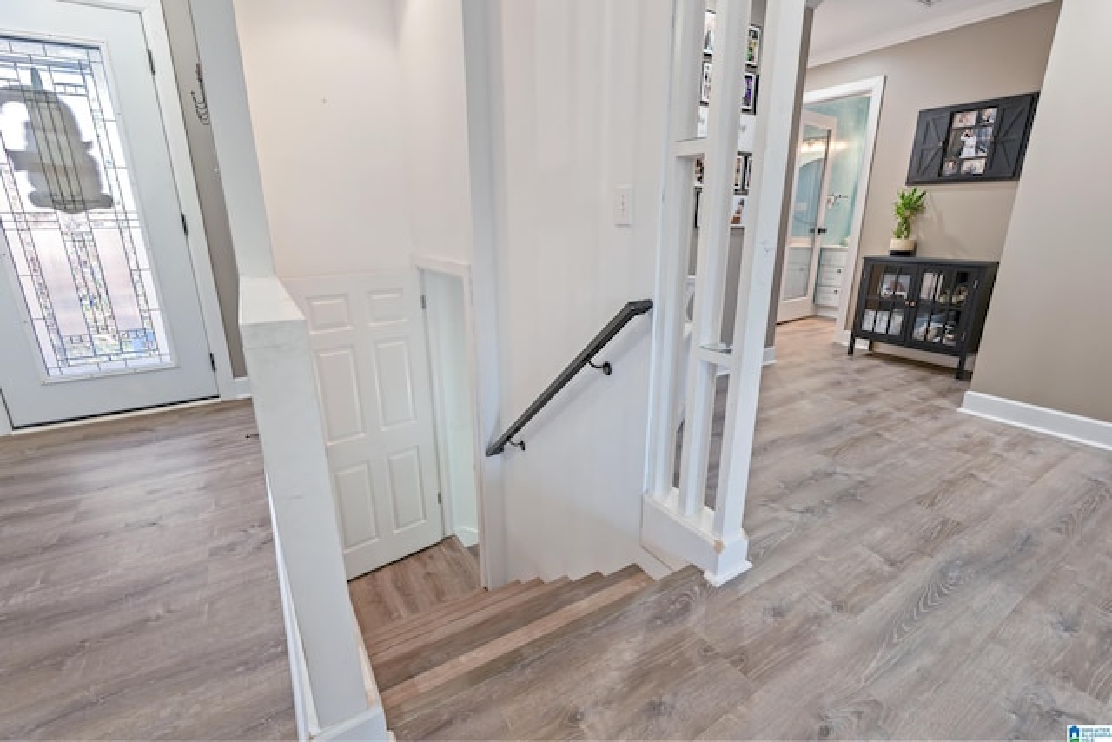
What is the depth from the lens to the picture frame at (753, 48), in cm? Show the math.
Opposite edges: (755, 26), (751, 66)
Physical size across the view ≈ 22.3 cm
Apparent size = √((755 - 751)² + (66 - 26)²) = 40 px
Focal length ≈ 490 px
Depth = focal length × physical size / apparent size = 490 × 22.3 / 40 = 273.2 cm
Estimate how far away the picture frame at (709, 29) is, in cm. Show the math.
Opposite edges: (710, 10), (708, 54)
Physical size across the view ≈ 21.1 cm
Apparent size = √((710 - 708)² + (54 - 10)²) = 44 px
Depth = focal length × physical size / apparent size = 490 × 21.1 / 44 = 235.0 cm
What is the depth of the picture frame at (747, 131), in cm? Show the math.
Opposite edges: (748, 114), (745, 152)
Physical size across the view ≈ 18.6 cm
Apparent size = √((748 - 745)² + (152 - 114)²) = 38 px
Depth = focal length × physical size / apparent size = 490 × 18.6 / 38 = 239.8 cm
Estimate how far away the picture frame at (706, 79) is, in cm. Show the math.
Opposite edges: (708, 61), (704, 103)
Physical size across the view ≈ 19.9 cm
Apparent size = √((708 - 704)² + (103 - 61)²) = 42 px
Depth = focal length × physical size / apparent size = 490 × 19.9 / 42 = 232.2 cm
